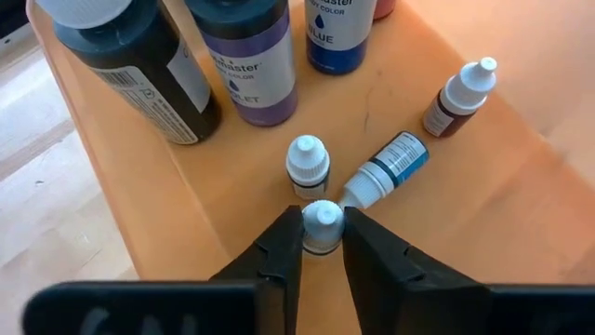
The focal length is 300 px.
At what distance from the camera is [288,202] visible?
0.491 ft

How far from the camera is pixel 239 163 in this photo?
0.517 ft

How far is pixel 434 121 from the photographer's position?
0.146m

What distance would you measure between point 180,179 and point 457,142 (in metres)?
0.145

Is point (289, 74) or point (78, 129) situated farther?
point (78, 129)

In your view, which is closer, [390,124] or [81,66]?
[390,124]

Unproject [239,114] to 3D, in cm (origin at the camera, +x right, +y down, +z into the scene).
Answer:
(-3.2, -2.9, 16.0)

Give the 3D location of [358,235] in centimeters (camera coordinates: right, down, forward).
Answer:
(1.6, 1.8, 8.3)

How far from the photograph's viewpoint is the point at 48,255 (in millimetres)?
148

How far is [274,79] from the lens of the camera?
12.8 cm

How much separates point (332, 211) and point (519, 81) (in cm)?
14.5

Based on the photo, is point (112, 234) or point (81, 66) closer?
point (112, 234)

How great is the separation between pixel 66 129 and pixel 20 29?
0.089m

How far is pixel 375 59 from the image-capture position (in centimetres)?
17.4

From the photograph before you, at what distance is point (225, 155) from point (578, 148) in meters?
0.183

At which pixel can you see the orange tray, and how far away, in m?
(483, 232), 0.141 m

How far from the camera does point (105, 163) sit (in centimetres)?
16.1

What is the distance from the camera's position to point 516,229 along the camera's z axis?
0.462ft
